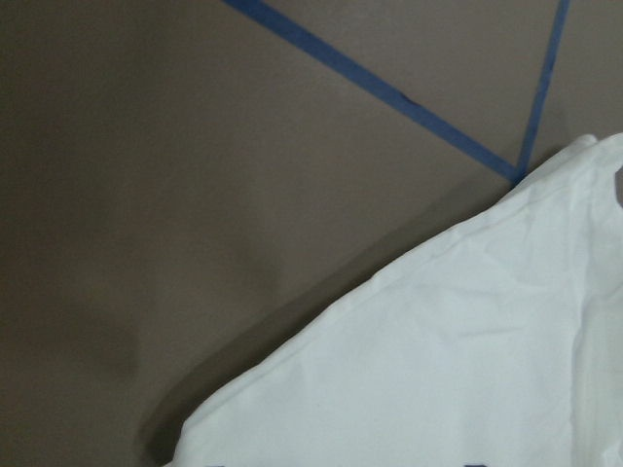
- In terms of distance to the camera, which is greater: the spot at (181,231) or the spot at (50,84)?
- The spot at (181,231).
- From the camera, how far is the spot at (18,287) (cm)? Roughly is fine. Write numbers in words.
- Sixteen centimetres.
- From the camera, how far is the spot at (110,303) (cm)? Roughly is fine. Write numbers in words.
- Seventeen centimetres.
